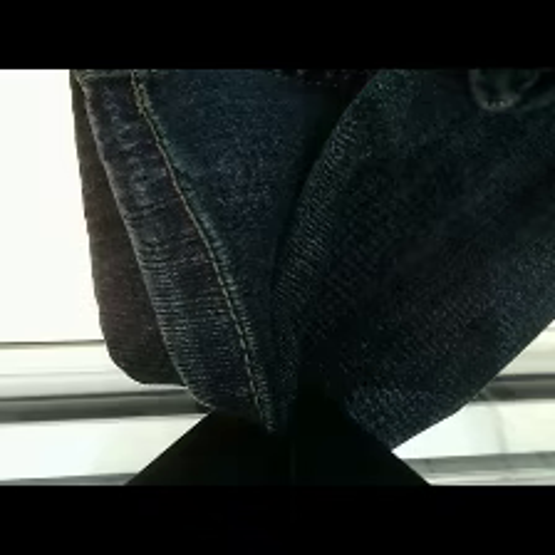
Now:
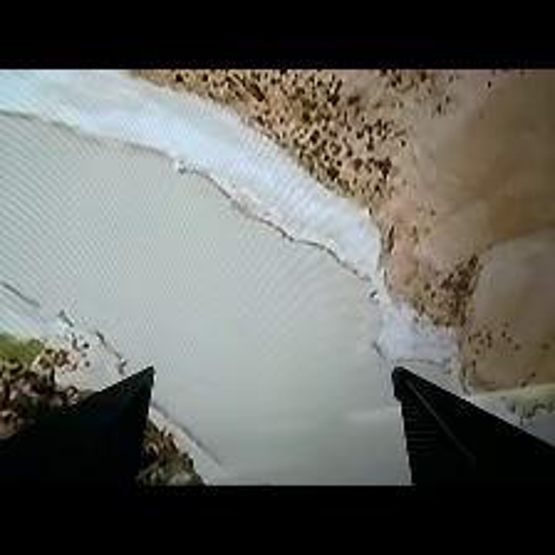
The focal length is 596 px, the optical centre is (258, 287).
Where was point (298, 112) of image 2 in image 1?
out of view
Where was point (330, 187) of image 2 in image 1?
out of view
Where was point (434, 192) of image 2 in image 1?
out of view
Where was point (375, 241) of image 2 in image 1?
out of view
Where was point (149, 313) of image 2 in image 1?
out of view
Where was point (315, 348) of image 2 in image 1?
out of view
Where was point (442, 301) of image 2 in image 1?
out of view
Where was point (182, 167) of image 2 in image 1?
out of view
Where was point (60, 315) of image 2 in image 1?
out of view
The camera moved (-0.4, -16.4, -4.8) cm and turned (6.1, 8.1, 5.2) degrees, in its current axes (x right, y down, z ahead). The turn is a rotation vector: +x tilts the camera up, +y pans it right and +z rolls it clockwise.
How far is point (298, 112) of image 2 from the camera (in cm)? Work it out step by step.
Match in image 1: out of view, so can't triangulate
Depth by eye ≈ 25.6 cm
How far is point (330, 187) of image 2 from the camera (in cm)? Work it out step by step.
Match in image 1: out of view, so can't triangulate
Depth by eye ≈ 26.2 cm
